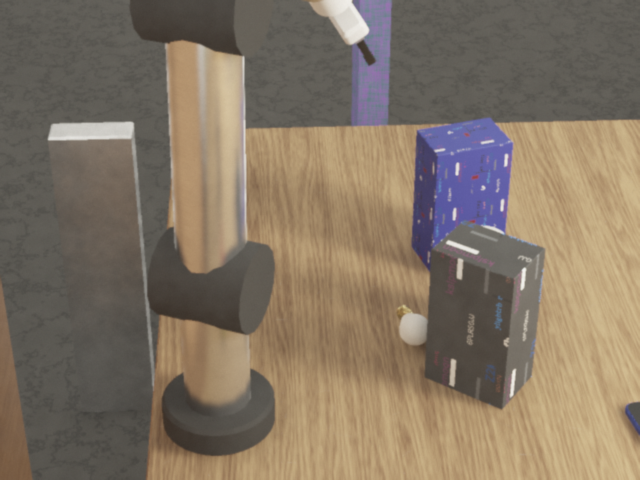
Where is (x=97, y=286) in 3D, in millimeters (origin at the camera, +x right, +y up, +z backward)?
(-434, -91, -2666)

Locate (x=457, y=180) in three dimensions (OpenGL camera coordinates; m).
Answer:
(0.164, 0.071, -1.625)

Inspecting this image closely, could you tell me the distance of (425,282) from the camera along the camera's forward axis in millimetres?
1676

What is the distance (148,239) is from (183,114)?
2181 mm

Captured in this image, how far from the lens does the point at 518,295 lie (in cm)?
140.5

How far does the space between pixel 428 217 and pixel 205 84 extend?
1.701ft

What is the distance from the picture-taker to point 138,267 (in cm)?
264.6

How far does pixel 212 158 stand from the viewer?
4.109 ft

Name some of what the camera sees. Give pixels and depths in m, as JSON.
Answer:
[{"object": "bulb", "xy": [412, 326], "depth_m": 1.549}]

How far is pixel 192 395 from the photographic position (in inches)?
55.51

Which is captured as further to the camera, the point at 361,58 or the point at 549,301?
the point at 361,58

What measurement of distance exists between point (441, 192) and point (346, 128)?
40.6 cm

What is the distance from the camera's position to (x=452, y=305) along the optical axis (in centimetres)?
144.6

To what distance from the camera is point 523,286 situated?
55.47 inches

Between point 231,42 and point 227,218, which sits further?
point 227,218

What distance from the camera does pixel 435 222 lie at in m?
1.648

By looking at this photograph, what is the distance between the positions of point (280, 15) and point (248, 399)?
3.215 metres

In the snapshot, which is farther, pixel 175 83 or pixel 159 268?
pixel 159 268
